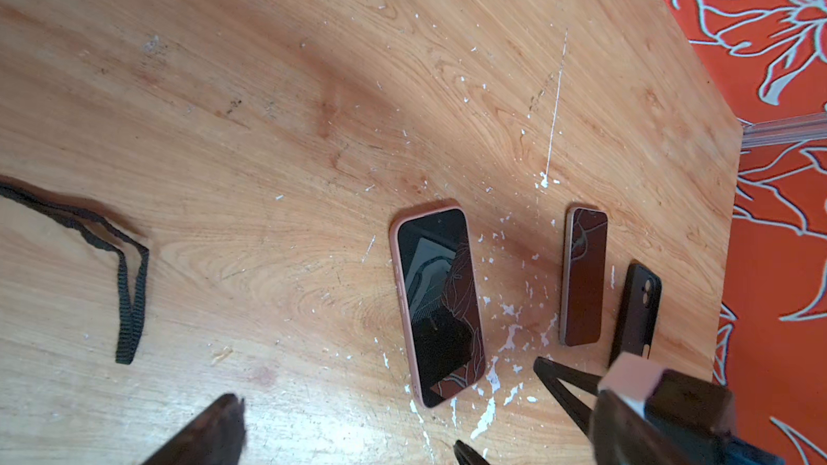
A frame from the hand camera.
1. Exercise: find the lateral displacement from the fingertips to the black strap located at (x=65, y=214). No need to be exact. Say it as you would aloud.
eighteen centimetres left
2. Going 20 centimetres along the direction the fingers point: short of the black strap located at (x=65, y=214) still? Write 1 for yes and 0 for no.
0
